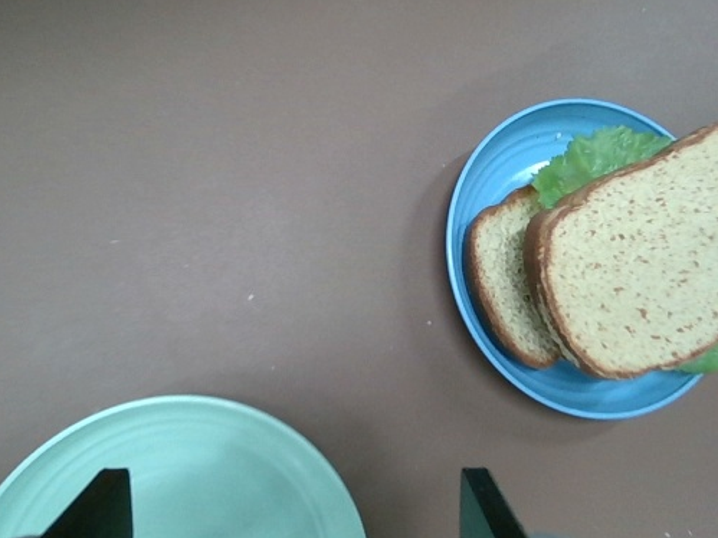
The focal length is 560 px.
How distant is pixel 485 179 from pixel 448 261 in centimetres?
6.4

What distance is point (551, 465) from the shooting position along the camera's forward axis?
346mm

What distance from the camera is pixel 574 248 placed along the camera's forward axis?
0.301 m

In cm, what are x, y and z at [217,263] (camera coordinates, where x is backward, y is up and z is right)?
(-31.6, 0.3, -8.1)

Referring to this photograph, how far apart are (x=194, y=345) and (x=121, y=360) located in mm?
40

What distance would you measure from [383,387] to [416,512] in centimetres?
7.4

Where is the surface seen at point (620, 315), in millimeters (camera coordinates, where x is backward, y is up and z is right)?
(-305, -25, 141)

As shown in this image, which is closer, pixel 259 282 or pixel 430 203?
pixel 259 282

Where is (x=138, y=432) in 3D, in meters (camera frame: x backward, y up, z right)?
(-0.279, -0.083, -0.113)

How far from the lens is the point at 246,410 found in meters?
0.286

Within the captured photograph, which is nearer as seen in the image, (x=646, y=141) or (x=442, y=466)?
(x=442, y=466)

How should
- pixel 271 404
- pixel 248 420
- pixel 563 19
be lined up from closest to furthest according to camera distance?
pixel 248 420
pixel 271 404
pixel 563 19

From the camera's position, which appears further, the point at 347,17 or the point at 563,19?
the point at 563,19

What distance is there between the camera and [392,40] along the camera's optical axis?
1.195ft

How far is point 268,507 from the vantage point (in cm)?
29.3

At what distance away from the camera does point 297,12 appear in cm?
35.2

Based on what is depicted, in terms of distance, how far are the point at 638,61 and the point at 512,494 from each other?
1.025 feet

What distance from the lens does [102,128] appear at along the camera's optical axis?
31.2cm

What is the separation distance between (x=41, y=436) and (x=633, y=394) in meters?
0.342

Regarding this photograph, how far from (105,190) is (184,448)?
0.149m

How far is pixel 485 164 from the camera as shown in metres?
0.350

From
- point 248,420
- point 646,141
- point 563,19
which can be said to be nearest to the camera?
point 248,420

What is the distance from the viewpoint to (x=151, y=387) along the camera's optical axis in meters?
0.298
